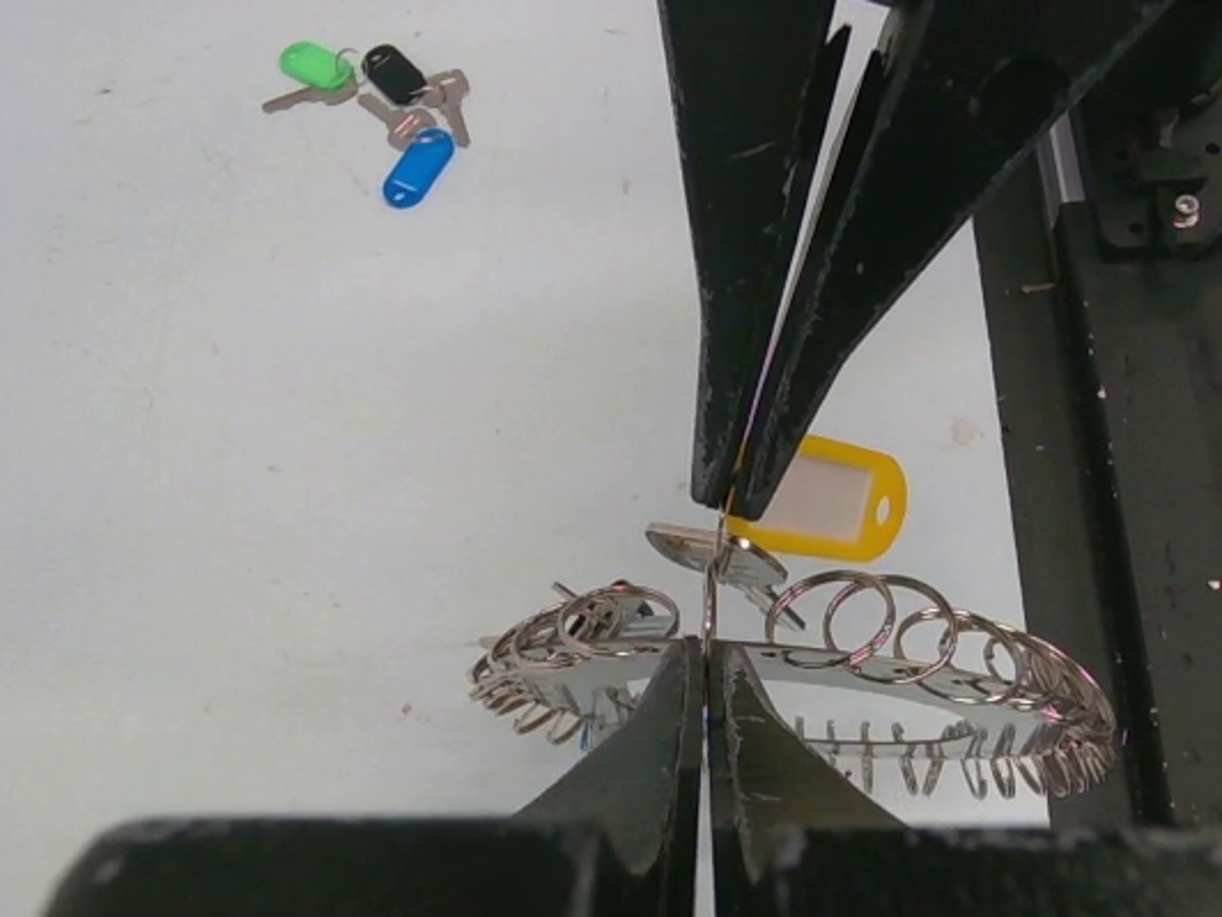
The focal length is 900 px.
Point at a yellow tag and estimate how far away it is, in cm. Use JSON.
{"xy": [837, 506], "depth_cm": 17.4}
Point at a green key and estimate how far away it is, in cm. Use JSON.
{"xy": [322, 70], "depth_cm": 48.8}
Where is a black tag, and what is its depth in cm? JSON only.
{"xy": [393, 74], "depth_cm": 47.8}
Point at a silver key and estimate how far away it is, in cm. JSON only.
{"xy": [749, 568], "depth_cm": 17.2}
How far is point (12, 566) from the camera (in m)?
0.40
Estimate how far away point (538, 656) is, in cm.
18.3
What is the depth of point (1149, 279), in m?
0.39
